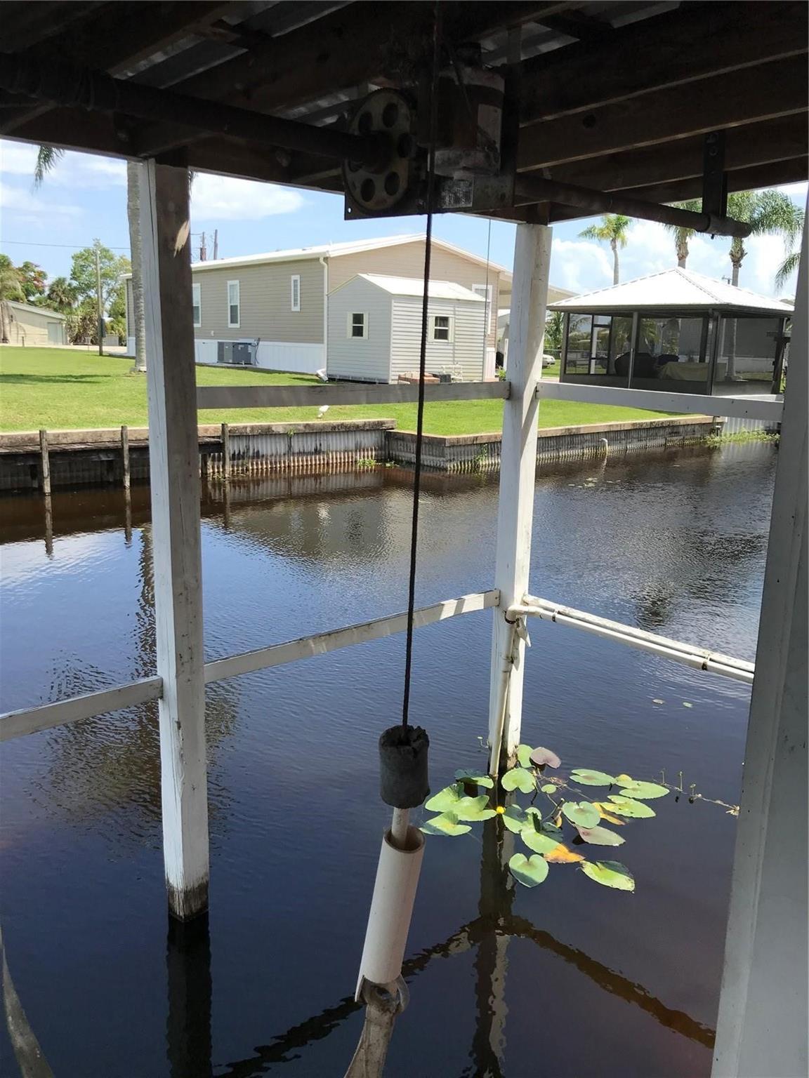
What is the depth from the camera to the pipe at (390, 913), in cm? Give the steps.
Opposite edges: (408, 825), (380, 985)
Physical span across the line of sight: about 25.1 cm
Apparent span = sqrt((408 - 380)^2 + (985 - 825)^2) = 162 px
Focal length: about 870 px
Depth = focal length * physical span / apparent span = 870 * 25.1 / 162 = 134.8 cm
